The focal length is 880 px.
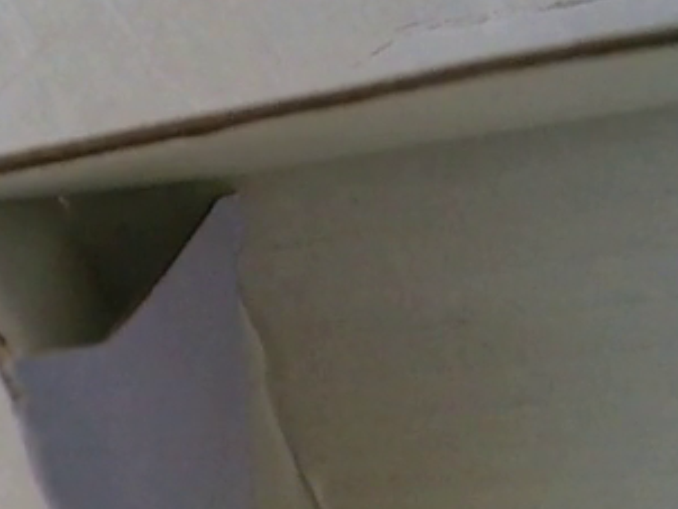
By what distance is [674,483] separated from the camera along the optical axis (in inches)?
4.56

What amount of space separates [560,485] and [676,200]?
0.039 meters

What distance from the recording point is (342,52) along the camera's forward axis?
121mm

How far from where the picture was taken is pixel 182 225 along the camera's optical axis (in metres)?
0.111

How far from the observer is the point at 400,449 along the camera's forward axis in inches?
4.55

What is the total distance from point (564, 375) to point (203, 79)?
61mm

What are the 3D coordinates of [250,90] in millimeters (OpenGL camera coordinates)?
(-12, 22, -121)

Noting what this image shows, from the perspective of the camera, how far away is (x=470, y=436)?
116 millimetres

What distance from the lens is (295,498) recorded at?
11.4 centimetres

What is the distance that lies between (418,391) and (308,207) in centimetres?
2.8

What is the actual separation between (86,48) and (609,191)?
71 mm

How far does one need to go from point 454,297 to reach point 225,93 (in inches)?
1.60

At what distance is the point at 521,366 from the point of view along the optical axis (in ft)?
0.384

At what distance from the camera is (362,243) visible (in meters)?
0.118

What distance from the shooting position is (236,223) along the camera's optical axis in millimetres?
115

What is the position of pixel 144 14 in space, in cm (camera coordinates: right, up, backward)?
(-2.6, 3.2, -12.1)

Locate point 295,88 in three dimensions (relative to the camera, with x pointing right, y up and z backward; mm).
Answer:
(-6, 22, -121)
